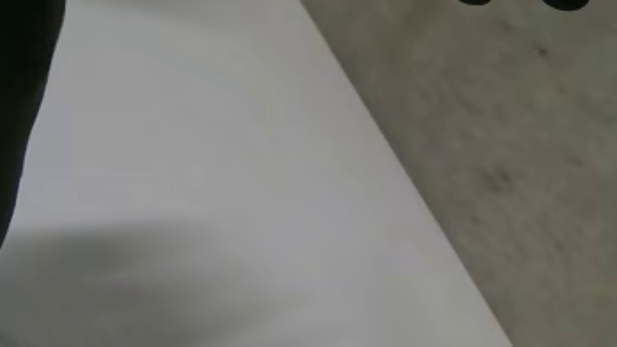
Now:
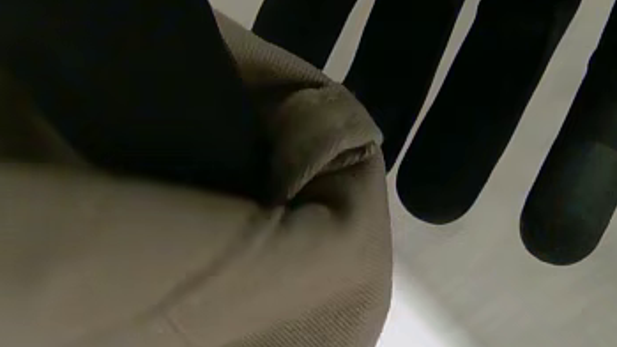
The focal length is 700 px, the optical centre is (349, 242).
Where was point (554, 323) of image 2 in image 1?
[586, 295]
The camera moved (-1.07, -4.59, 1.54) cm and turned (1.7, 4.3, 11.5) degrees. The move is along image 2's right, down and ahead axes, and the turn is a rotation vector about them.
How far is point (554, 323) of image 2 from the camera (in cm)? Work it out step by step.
Match in image 1: (586, 295)
Lens distortion: small
Without the rotation = (586, 295) rotated by (-1.7, -4.3, -11.5) degrees = (537, 272)
Shift in y = 272 - 323 = -51 px
Pixels from centre = 272 - 242 = 30 px
Depth = (focal length × move down - pixels from centre × move ahead) / shift = (700 × (-4.59) - 30 × 1.54) / (-51) = (-3213 - 46.2) / (-51) = -3259.2 / (-51) = 63.9 cm
